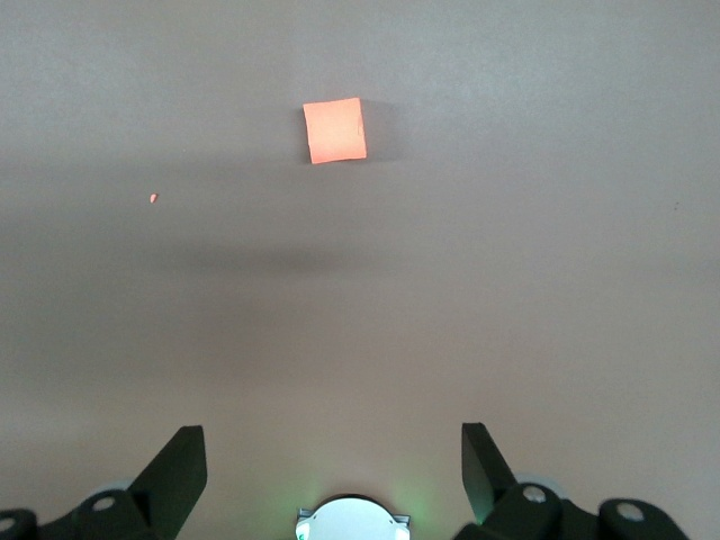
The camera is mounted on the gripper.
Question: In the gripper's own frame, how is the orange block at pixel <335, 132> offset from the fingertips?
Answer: left 1.5 cm / up 17.3 cm / forward 32.4 cm

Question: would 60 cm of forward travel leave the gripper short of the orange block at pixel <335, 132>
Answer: no

